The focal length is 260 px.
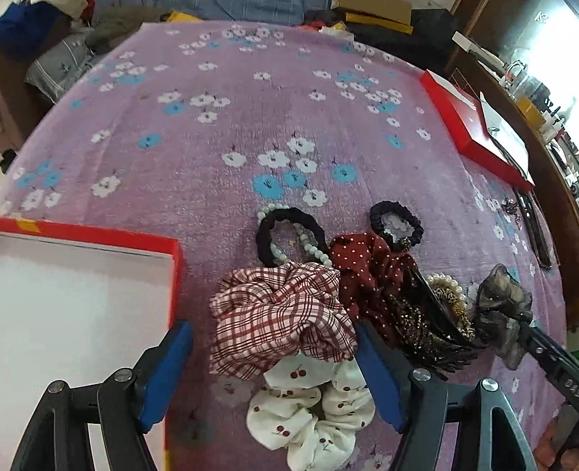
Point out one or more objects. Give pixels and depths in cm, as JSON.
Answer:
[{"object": "dotted red scrunchie", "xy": [371, 276], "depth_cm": 16.5}, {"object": "white cherry-print scrunchie", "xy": [310, 418], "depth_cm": 11.7}, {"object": "red tray", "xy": [66, 231], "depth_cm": 13.1}, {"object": "plaid scrunchie", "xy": [281, 316], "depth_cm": 10.5}]

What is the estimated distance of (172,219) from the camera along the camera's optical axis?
18.0cm

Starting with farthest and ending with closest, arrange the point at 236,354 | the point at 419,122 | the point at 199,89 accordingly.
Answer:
the point at 419,122, the point at 199,89, the point at 236,354

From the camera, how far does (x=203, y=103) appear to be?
24.6 cm

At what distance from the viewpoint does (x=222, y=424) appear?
0.126 metres

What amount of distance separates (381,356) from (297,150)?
20.3cm

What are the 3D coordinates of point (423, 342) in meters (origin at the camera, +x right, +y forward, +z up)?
(0.093, 0.147, -0.071)

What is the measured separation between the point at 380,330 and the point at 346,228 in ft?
0.296

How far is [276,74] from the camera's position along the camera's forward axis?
303 millimetres

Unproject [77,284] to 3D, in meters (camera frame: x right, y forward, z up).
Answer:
(-0.148, 0.132, -0.032)

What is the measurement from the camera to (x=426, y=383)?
65 mm

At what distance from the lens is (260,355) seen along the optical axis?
0.103 m

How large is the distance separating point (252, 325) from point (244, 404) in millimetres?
75

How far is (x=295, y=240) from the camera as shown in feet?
0.639

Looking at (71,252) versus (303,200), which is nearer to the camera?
(71,252)

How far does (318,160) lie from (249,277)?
15.3 cm

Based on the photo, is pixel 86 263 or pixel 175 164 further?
pixel 175 164

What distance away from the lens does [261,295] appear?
119 mm
